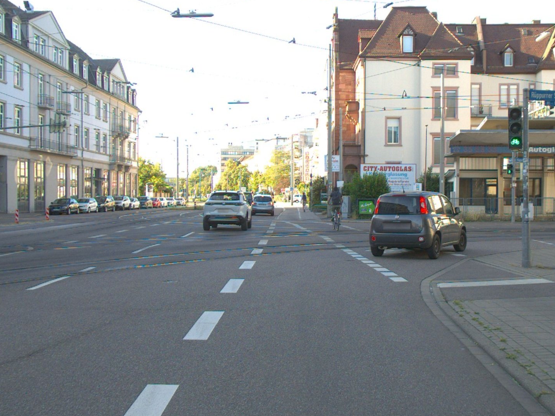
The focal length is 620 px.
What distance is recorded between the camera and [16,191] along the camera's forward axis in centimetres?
5370

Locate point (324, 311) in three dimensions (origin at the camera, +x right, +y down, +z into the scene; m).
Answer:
(0.60, 1.26, 7.99)

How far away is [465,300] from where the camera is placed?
847 cm

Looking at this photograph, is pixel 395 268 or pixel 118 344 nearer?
pixel 118 344

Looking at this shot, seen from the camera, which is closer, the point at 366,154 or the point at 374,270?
the point at 374,270

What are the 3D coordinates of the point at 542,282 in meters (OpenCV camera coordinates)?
(4.31, 1.17, 9.98)

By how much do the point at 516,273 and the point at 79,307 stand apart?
24.9 ft

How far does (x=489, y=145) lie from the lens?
118 feet

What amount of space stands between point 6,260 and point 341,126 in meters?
48.7

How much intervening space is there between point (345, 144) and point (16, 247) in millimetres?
44915

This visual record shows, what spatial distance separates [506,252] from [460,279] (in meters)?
5.77

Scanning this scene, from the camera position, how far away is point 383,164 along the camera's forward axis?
48.0 meters

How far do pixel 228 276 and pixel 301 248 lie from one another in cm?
590

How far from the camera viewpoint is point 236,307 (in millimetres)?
8223

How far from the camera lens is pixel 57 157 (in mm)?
62573

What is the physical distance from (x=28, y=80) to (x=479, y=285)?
54.0m

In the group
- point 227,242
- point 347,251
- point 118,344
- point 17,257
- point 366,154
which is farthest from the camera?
point 366,154

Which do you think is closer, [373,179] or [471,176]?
[373,179]

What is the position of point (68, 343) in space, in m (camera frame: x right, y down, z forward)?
(-2.08, 1.29, 6.40)

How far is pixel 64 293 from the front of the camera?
9.49m

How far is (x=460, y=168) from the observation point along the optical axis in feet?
153

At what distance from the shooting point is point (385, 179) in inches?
1544

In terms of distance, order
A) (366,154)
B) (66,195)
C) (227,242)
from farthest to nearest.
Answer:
(66,195) → (366,154) → (227,242)
